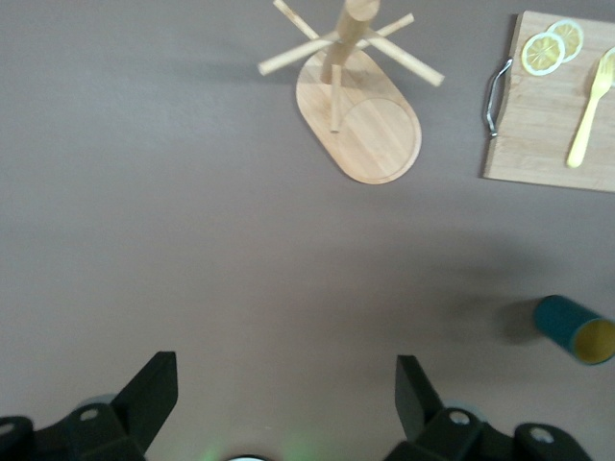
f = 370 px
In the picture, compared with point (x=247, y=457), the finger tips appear higher.
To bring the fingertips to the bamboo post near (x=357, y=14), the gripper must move 5 centimeters to the right, 21 centimeters up and 13 centimeters forward.
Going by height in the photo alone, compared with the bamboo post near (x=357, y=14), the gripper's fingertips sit lower.
